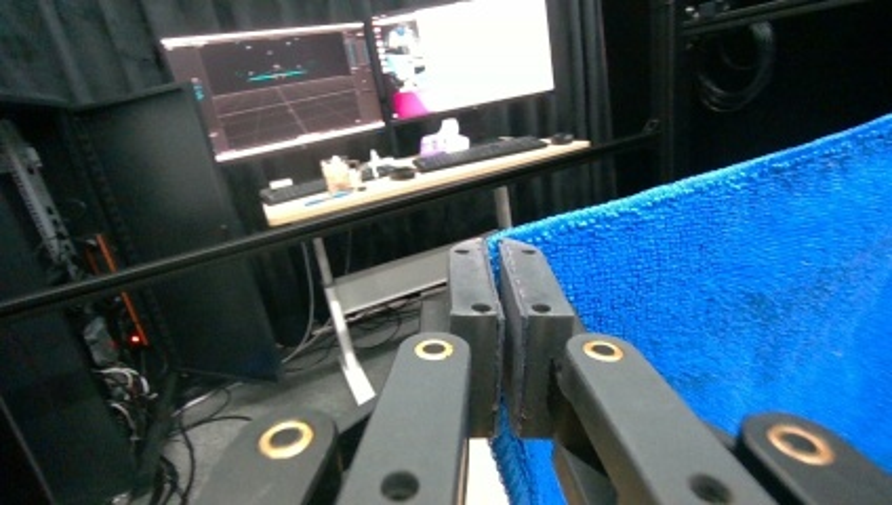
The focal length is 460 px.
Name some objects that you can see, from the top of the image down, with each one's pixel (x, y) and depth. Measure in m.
black curtain: [74, 51]; 1.538 m
computer monitor: [457, 55]; 1.594 m
coiled black cable: [712, 57]; 1.296 m
computer monitor: [270, 89]; 1.402 m
black computer mouse: [560, 137]; 1.512 m
black keyboard: [510, 146]; 1.490 m
black computer mouse: [404, 173]; 1.353 m
black keyboard: [270, 196]; 1.343 m
white desk: [426, 270]; 1.816 m

